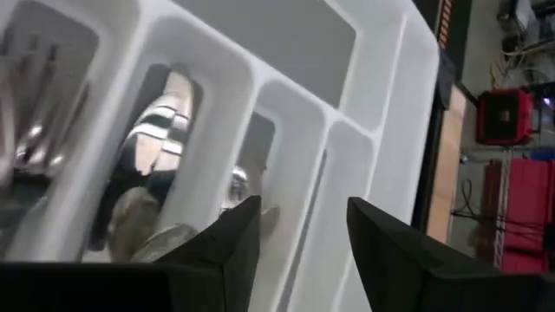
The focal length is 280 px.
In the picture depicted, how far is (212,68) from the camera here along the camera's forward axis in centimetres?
15.5

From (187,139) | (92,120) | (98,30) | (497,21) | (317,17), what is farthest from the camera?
(497,21)

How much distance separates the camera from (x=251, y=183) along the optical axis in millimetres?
188

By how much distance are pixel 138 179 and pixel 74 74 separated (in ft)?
0.187

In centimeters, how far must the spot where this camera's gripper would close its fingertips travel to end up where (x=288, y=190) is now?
7.9

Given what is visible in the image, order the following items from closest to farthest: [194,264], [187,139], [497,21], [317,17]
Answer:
[194,264]
[187,139]
[317,17]
[497,21]

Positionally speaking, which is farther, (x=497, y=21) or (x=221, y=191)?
(x=497, y=21)

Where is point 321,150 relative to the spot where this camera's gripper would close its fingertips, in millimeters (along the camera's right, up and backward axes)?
(17, 24, -76)

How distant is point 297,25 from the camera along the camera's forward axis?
0.713 feet

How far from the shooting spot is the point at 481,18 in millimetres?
2718

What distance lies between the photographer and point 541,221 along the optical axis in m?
1.741

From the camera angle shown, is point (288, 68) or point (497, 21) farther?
point (497, 21)

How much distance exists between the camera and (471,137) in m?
2.614

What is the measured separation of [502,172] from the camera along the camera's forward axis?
191.0cm

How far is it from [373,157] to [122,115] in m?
0.174

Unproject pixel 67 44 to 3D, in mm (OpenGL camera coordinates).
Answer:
(-96, 52, -126)

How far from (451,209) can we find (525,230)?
78.26 inches

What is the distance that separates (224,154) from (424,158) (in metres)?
0.276

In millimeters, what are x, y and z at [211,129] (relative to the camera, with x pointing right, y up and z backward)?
(-40, 17, -165)

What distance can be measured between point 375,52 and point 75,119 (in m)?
0.233

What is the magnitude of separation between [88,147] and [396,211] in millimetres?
229

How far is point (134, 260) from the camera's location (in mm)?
146

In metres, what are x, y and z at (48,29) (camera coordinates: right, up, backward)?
(-0.103, 0.057, -0.123)

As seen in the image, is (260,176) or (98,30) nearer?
(98,30)

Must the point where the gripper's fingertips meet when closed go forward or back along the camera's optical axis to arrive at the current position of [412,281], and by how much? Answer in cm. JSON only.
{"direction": "back", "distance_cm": 4.4}

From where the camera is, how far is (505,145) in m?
2.500

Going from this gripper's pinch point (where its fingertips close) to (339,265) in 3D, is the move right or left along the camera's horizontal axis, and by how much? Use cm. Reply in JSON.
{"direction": "right", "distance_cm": 3.5}
